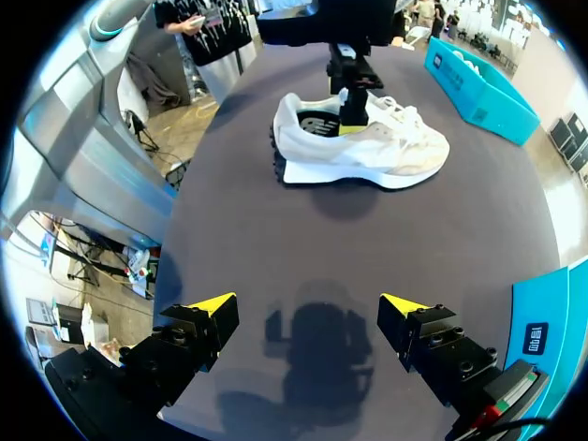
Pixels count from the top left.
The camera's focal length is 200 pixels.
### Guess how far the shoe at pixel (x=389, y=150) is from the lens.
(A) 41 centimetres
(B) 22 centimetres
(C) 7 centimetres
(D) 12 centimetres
B

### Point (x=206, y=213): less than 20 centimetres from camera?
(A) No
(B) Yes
A

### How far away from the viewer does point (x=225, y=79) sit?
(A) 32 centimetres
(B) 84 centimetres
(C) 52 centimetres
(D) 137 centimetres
B

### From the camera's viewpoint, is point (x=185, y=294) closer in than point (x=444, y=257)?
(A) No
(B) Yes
A

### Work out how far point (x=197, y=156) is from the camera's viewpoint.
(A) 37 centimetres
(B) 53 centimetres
A

